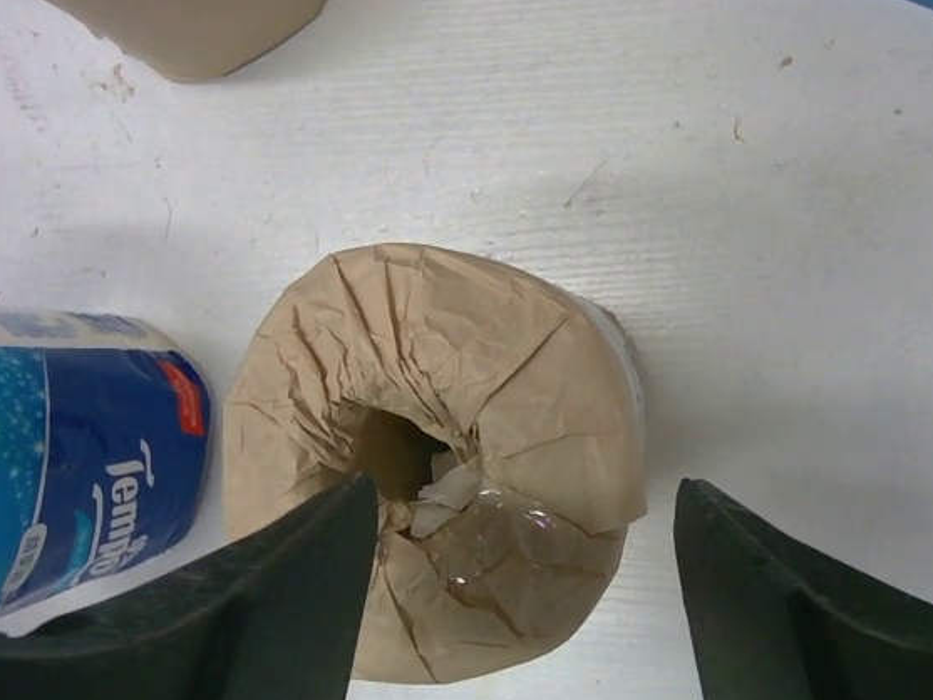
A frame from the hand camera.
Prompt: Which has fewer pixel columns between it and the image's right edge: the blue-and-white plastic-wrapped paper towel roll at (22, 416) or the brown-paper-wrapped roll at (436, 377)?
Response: the brown-paper-wrapped roll

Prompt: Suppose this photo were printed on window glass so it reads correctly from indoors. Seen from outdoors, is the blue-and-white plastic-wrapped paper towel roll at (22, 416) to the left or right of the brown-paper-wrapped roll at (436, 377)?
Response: right

